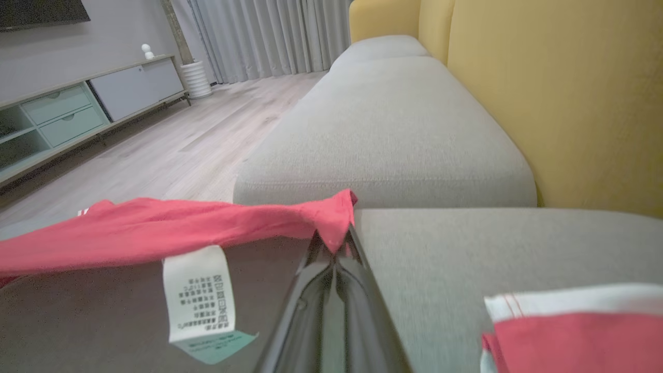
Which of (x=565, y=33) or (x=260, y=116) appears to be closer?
(x=565, y=33)

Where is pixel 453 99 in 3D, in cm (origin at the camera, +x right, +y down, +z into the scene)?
(30.7, -27.1, 63.7)

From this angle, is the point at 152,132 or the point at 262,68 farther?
the point at 262,68

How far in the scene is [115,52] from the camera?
2.208 m

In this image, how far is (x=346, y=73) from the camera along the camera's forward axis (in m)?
1.009

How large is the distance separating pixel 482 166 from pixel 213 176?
1.204 m

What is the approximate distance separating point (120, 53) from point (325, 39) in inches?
83.36

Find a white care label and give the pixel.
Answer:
(200, 296)

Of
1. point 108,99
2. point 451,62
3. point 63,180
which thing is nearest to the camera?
point 451,62

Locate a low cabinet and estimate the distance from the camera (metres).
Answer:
[77,113], 1.671 metres

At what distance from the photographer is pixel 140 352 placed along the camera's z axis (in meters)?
0.183

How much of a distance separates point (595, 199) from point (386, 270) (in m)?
0.352

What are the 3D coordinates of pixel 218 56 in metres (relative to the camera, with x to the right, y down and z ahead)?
(-1.499, -2.007, 3.343)

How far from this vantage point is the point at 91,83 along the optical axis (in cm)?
173.7

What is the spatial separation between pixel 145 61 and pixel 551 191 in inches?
114.33

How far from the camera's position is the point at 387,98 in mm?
671

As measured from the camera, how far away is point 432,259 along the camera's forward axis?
0.227m

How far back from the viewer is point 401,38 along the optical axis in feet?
6.048

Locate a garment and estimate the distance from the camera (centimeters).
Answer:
[570,331], 12.7 centimeters

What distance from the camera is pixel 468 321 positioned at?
0.575 ft
